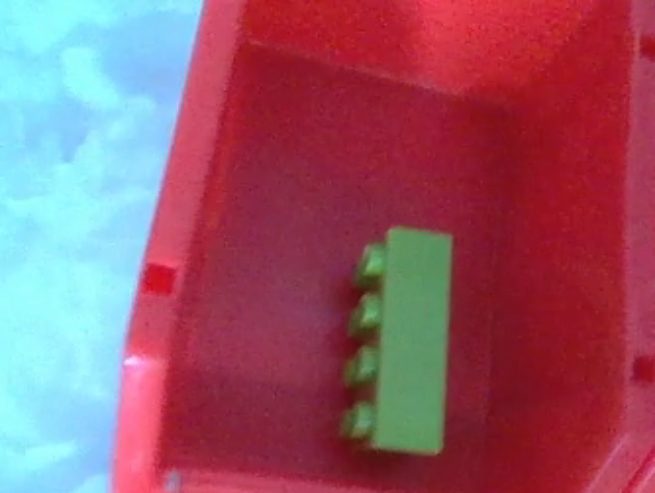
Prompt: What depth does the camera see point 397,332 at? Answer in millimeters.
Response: 217 millimetres.

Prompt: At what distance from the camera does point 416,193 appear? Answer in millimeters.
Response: 268 millimetres.

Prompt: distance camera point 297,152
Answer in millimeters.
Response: 263 millimetres.

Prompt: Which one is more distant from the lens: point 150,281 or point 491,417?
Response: Point 491,417.

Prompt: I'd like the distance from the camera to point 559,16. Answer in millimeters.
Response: 240 millimetres.

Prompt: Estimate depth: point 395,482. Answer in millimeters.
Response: 232 millimetres.

